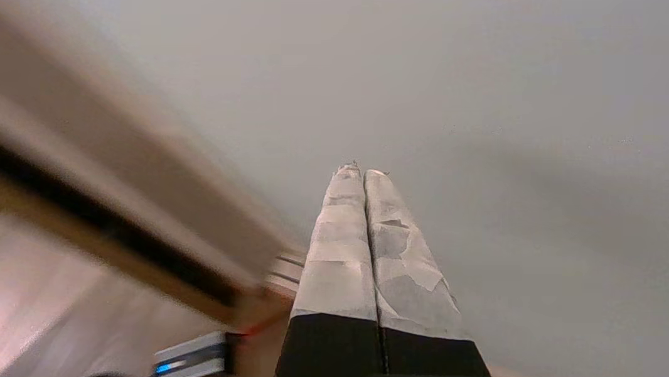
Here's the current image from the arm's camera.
3D distance between the point at (100, 115) and the point at (122, 123) (centimeters): 3.8
range the point at (32, 71) to the point at (51, 98) (centimeters): 4.2
sensor-to-point at (32, 71) distance (centimeters): 56.9
z offset the point at (260, 362) from the point at (100, 115) (centimeters): 30.6
real distance the point at (260, 362) to the point at (206, 346) (centimeters): 14.9
farther-by the point at (206, 346) vs the point at (51, 98) (centimeters): 39.5
the point at (77, 76) camera range (centimeters): 61.2
viewer distance to the point at (122, 123) (centimeters): 67.9
